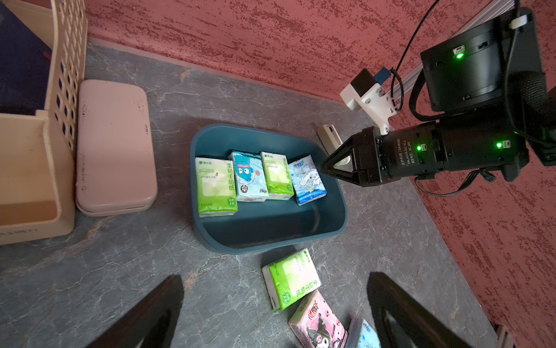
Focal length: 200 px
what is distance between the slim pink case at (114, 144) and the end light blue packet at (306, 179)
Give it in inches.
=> 10.9 in
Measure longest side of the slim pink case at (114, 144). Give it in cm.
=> 16.4 cm
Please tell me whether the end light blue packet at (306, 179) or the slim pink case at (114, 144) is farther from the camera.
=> the end light blue packet
